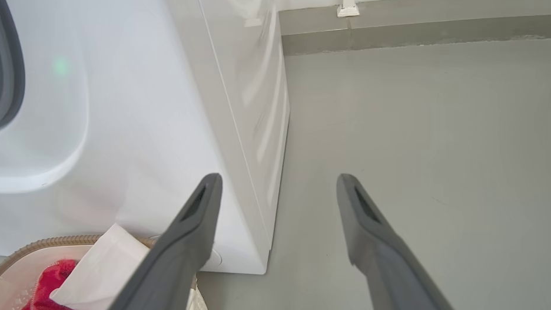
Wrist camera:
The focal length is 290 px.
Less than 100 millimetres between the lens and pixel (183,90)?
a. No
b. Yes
a
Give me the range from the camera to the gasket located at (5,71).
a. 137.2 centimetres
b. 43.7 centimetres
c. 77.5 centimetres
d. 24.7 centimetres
d
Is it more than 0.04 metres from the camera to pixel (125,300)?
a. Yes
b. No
a
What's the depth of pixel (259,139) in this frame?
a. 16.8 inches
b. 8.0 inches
a
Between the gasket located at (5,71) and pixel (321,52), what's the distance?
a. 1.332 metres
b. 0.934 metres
b
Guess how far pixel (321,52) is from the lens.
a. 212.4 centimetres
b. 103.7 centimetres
b
